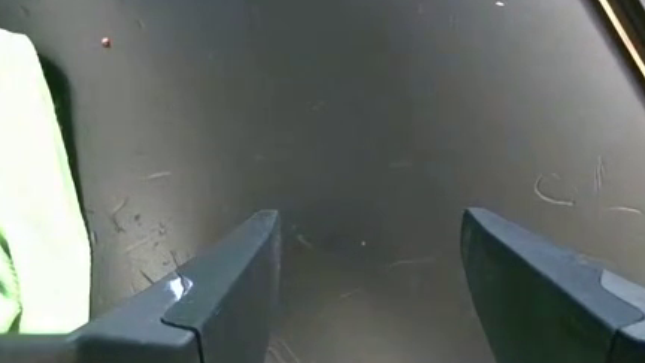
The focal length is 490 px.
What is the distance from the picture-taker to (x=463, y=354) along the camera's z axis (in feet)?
0.790

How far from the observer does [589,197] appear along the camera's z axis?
255 mm

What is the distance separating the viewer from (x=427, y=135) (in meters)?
0.253

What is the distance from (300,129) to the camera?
24.8 centimetres

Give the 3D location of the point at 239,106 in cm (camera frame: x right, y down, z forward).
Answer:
(-4.2, -3.8, 24.7)

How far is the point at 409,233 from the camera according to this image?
246 mm

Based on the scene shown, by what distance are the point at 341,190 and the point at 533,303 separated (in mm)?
172

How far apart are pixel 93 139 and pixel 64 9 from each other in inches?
2.77

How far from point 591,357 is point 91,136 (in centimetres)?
23.5

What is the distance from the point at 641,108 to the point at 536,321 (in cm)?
24.5

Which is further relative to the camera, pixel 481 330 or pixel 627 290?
pixel 481 330

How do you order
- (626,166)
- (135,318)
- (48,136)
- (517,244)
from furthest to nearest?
(626,166) → (48,136) → (517,244) → (135,318)

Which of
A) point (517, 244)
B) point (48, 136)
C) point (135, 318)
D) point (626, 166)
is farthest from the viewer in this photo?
point (626, 166)

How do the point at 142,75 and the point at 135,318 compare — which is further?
the point at 142,75

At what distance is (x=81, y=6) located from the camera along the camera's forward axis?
0.247m

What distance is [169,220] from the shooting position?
0.238 metres

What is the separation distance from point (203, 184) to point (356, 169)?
76mm

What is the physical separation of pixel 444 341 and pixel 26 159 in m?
0.216

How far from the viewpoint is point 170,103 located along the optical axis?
24.5 cm

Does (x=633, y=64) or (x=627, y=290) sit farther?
(x=633, y=64)

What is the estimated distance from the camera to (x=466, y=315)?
24.3 cm

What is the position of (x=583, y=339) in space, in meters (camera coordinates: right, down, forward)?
(0.035, 0.021, 0.064)

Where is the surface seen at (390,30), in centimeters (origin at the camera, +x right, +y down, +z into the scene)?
(3.7, -8.2, 25.8)
